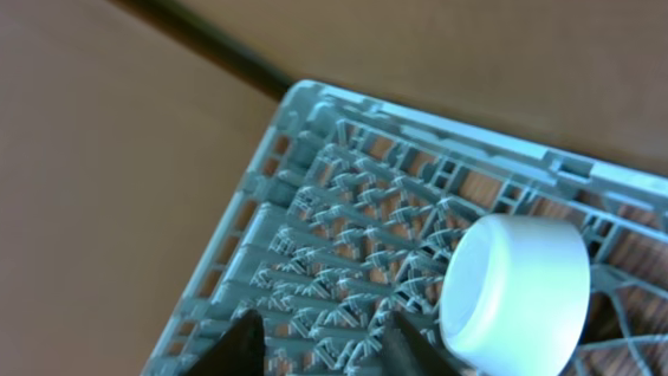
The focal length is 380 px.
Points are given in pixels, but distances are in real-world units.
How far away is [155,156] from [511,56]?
425 millimetres

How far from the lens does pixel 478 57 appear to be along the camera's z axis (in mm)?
207

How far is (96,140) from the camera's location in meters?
0.430

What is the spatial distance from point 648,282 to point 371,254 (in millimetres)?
236

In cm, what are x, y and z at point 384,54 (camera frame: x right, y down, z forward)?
(3.6, -9.4, 27.3)

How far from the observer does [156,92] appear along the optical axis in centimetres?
45.2

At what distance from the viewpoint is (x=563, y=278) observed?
0.227m

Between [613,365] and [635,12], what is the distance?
251 millimetres

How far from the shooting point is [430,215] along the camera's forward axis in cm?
39.3

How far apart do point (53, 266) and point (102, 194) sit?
0.341 ft

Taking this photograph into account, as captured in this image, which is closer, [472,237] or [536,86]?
[536,86]

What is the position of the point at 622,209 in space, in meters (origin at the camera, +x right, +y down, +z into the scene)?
(0.217, 0.016, 0.292)

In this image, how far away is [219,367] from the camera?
2.53 inches

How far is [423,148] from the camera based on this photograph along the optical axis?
16.70 inches

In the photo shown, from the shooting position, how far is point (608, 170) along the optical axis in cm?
23.3

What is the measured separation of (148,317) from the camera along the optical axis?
547 mm

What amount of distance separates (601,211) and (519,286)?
0.118 metres

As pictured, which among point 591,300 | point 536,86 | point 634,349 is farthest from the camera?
point 591,300

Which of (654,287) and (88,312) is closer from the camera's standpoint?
(654,287)

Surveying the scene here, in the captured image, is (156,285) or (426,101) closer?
(426,101)

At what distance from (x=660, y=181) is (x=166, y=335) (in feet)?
1.779

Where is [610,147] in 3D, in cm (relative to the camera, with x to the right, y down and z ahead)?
(15.8, -2.3, 22.2)

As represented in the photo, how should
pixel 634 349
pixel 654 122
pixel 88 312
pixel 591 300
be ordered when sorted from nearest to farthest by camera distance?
pixel 654 122, pixel 634 349, pixel 591 300, pixel 88 312
